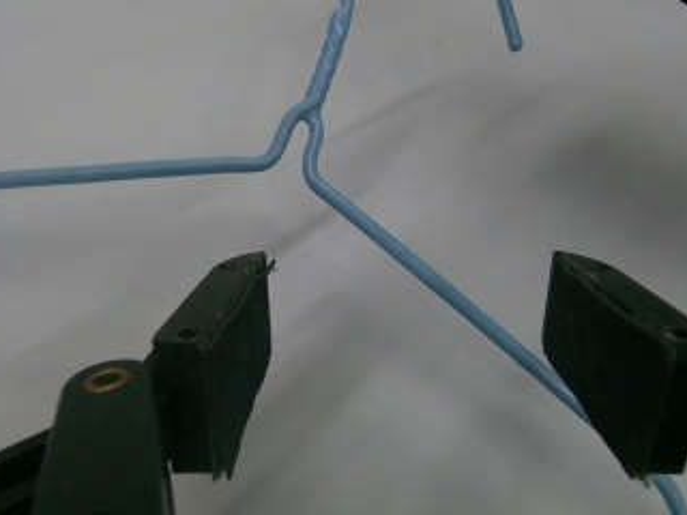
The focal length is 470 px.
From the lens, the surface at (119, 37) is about 207 millimeters away.
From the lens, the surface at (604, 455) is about 139 millimeters away.
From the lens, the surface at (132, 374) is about 68 millimeters away.
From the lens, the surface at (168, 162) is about 173 millimeters away.
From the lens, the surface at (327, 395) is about 137 millimeters away.
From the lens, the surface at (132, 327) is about 140 millimeters away.
